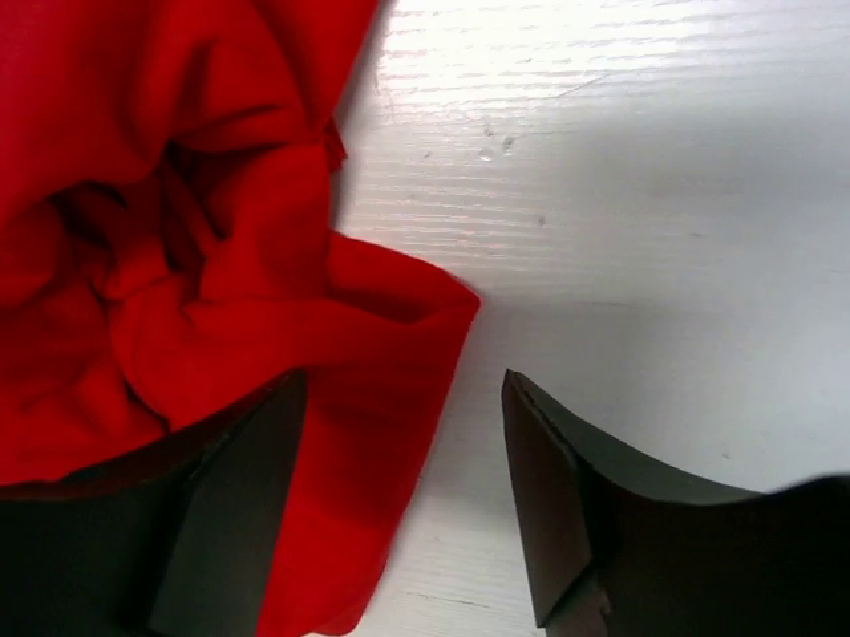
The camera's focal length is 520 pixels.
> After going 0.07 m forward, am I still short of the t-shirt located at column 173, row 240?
Nope
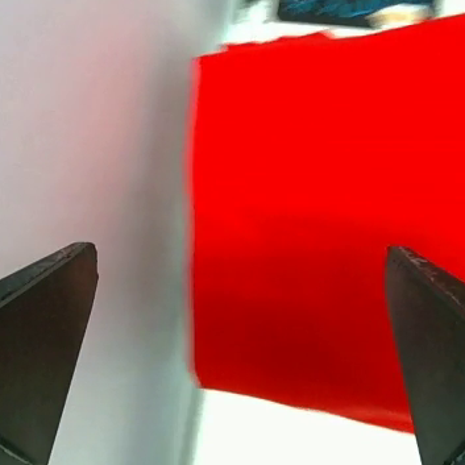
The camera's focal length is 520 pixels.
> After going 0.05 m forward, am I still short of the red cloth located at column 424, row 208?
Yep
